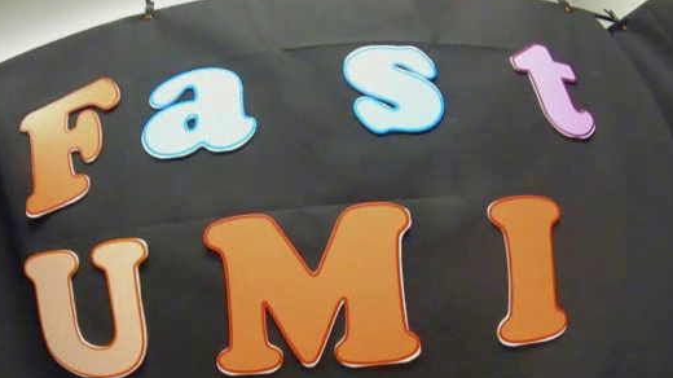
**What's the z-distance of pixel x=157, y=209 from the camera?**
754 mm

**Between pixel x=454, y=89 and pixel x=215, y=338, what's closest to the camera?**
pixel x=215, y=338

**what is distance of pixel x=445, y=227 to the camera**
715 mm

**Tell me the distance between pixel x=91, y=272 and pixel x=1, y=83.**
738 mm

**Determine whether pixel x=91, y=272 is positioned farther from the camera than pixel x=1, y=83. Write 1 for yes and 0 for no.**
0

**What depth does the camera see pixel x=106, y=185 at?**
777 mm

